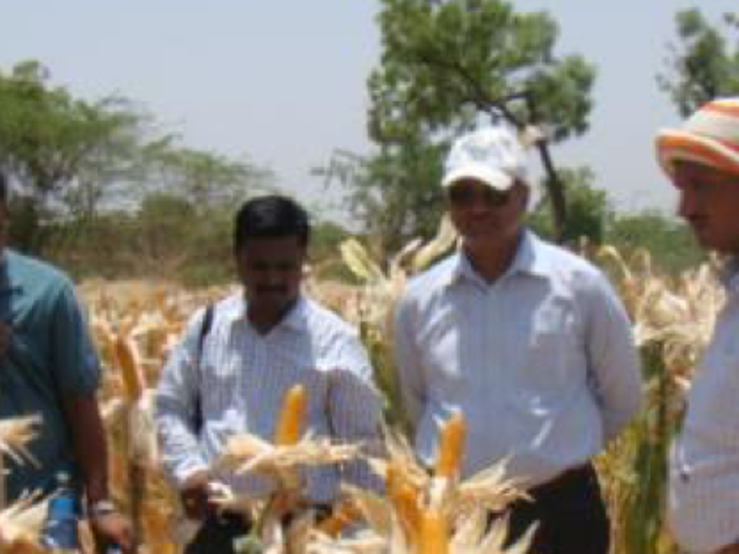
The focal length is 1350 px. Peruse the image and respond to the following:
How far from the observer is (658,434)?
4686mm

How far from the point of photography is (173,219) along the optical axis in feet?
99.0

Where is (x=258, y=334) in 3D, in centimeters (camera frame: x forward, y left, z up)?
(371, 30, -16)

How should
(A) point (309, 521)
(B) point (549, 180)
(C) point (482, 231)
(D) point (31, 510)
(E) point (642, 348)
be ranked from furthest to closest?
(B) point (549, 180) → (E) point (642, 348) → (C) point (482, 231) → (A) point (309, 521) → (D) point (31, 510)

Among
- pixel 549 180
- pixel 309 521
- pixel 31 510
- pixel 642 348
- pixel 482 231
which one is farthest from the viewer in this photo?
pixel 549 180

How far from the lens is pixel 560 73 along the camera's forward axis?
130 ft

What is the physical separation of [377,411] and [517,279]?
1.77ft

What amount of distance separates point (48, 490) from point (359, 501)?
165 cm

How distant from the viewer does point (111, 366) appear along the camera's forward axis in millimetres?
7144

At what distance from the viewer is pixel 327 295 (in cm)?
965

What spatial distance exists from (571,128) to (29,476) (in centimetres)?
3686

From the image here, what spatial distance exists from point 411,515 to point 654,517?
2747 mm

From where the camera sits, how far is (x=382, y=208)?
94.4ft

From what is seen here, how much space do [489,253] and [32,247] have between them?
71.8 feet

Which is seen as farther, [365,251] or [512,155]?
[365,251]

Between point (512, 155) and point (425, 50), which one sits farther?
point (425, 50)

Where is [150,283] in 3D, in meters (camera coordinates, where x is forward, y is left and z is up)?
(22.13, 3.57, -0.11)

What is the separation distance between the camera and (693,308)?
5343 mm

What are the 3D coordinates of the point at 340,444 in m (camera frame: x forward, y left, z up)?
(3.32, 0.07, -0.41)

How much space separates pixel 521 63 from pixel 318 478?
3685cm

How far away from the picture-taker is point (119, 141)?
34.1 m

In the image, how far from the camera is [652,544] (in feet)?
15.3

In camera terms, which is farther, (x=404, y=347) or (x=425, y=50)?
(x=425, y=50)
